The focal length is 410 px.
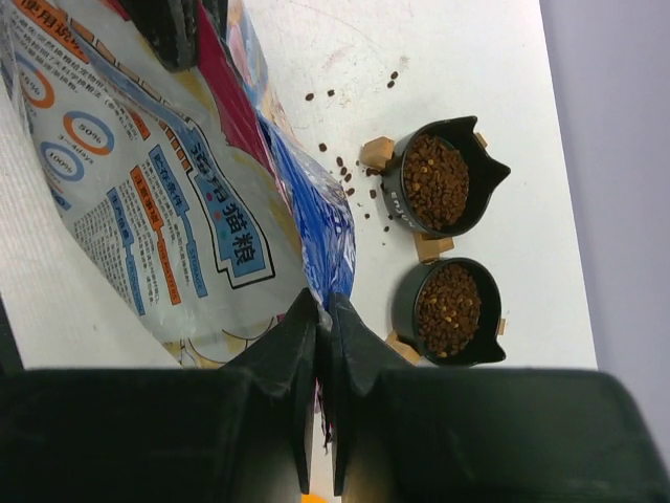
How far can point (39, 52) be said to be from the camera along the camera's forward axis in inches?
7.13

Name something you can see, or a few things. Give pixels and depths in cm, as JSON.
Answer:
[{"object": "bowls", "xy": [440, 180], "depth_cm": 44.2}, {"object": "bag", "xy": [157, 199], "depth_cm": 18.8}]

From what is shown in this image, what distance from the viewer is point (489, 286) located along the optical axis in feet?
1.586

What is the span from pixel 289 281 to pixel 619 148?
0.584 m

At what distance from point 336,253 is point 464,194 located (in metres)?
0.378

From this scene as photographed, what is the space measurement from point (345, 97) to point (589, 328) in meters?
0.515

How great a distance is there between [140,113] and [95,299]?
241mm

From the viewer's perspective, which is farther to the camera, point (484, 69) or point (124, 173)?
point (484, 69)

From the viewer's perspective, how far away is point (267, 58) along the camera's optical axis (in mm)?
417

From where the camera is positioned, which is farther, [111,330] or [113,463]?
[111,330]

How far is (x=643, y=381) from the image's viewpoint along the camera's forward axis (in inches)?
23.74

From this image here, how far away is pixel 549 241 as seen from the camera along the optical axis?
1.948 ft

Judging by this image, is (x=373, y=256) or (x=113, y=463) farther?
(x=373, y=256)

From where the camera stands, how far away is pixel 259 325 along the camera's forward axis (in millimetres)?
161

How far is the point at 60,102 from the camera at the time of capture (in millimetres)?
194

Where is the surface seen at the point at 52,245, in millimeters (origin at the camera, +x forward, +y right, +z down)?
(342, -235, -4)

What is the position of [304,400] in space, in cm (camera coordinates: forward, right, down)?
(8.5, -0.6, 3.1)

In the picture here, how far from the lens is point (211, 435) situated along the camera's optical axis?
0.032 m
